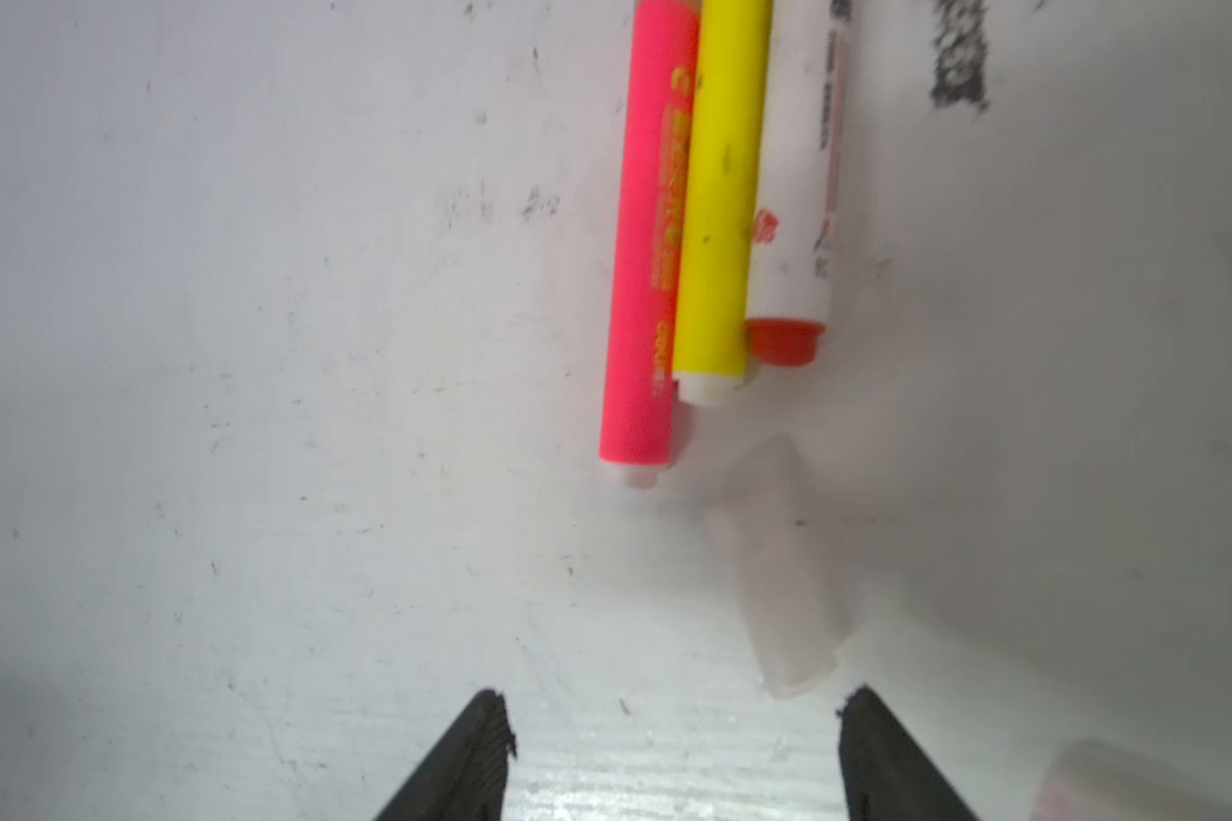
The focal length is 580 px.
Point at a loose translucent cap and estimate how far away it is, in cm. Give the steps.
Position in the image: (778, 586)
Opposite edges: (734, 581), (819, 556)
Apparent size = √((819 − 734)² + (581 − 556)²) = 89 px
Actual size ≈ 1.9 cm
Distance from the camera = focal length × actual size / apparent size = 580 × 1.9 / 89 = 12.4 cm
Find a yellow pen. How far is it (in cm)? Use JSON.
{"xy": [724, 149], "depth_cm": 11.5}
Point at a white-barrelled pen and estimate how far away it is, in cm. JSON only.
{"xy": [800, 149], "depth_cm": 10.9}
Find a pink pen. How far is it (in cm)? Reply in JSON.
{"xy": [646, 239], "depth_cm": 12.2}
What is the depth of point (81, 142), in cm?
21.6
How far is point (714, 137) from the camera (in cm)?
11.6
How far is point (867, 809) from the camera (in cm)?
8.3
